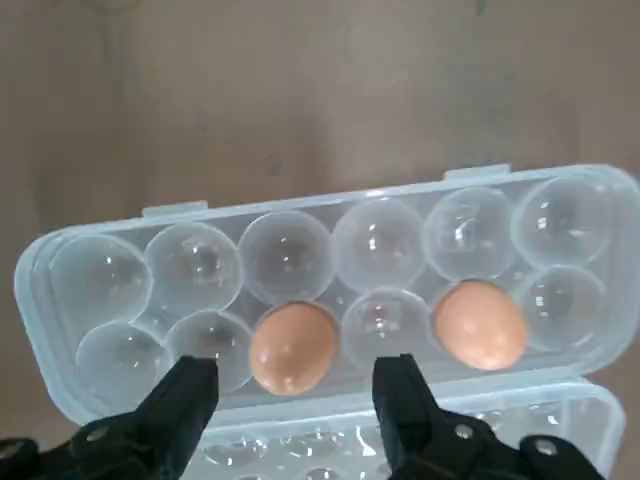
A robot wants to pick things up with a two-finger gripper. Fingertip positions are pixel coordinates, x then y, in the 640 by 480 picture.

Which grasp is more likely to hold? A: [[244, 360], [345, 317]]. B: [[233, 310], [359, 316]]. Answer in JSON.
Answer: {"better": "A", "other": "slips"}

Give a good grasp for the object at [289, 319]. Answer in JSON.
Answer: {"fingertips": [[232, 333], [355, 341]]}

